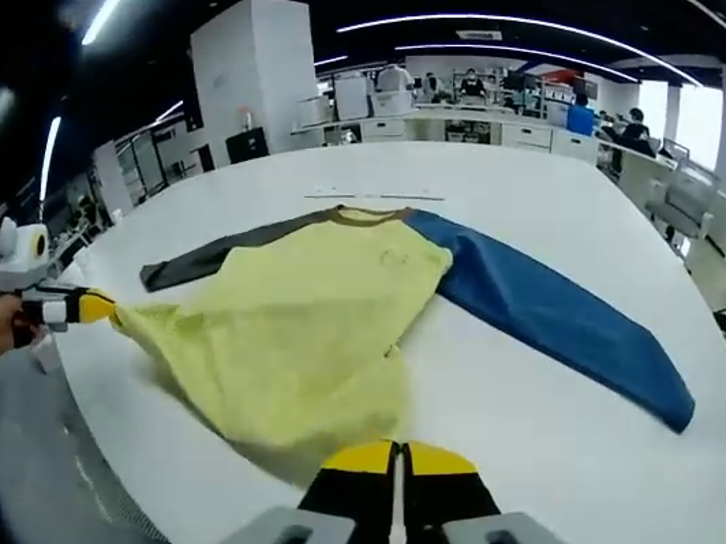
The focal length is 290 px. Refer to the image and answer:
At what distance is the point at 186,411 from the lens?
20.4 centimetres

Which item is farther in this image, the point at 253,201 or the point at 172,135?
the point at 172,135

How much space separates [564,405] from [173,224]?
3.041 ft

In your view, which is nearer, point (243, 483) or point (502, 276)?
point (243, 483)

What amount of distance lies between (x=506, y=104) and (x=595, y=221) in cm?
583.8

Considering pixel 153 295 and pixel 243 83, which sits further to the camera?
pixel 243 83

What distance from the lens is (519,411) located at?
0.163 meters

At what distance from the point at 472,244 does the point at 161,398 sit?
0.380 m

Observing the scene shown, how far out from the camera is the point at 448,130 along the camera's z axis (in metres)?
4.298

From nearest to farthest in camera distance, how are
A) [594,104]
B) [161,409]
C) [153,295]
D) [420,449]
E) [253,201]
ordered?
[420,449] → [161,409] → [153,295] → [253,201] → [594,104]

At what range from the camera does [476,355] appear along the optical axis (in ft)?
0.695

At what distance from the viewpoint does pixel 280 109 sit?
2.576 meters

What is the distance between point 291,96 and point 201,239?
2.858 meters

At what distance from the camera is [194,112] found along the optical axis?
2644mm

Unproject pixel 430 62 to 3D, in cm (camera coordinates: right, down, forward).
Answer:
(140.5, -508.9, 540.9)

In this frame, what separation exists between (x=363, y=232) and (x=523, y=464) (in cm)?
33.8

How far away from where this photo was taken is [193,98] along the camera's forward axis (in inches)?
100.39

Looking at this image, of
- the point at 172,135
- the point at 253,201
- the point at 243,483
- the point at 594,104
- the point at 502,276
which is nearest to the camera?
the point at 243,483

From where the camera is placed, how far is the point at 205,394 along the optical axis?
0.668ft

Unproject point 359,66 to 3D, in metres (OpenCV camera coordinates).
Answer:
(-0.224, -4.888, 5.541)

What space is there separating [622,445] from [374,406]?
7.37 inches

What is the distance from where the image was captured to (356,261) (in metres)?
0.344

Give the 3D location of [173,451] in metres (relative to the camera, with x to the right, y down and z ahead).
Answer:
(-0.167, 0.143, 0.170)
